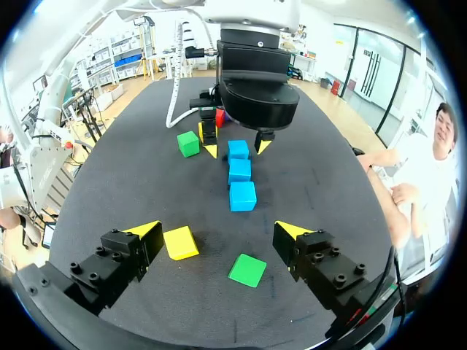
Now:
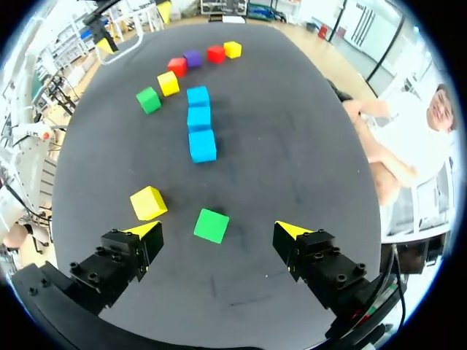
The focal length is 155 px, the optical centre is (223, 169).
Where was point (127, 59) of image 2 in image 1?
[163, 98]
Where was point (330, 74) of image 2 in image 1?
[343, 130]
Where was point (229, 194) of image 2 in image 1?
[263, 242]
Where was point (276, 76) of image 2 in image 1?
[302, 135]
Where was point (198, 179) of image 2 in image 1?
[233, 227]
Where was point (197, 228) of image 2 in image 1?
[233, 272]
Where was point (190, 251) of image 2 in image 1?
[217, 294]
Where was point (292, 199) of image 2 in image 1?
hidden
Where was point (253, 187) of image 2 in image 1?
hidden
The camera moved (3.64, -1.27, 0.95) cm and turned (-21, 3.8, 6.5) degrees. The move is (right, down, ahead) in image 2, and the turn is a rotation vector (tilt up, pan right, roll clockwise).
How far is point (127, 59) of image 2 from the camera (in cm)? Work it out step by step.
Match in image 1: (163, 98)
Lens distortion: too large to triangulate
Depth by eye ≈ 30.2 cm
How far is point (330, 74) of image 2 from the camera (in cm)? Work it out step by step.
Match in image 1: (343, 130)
Lens distortion: too large to triangulate
Depth by eye ≈ 156.8 cm
